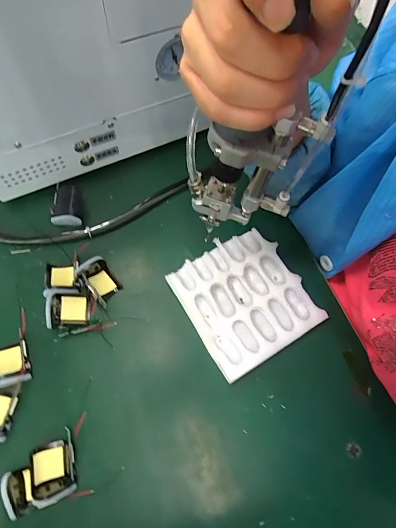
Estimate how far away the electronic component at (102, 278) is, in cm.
37.3
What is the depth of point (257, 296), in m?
0.364
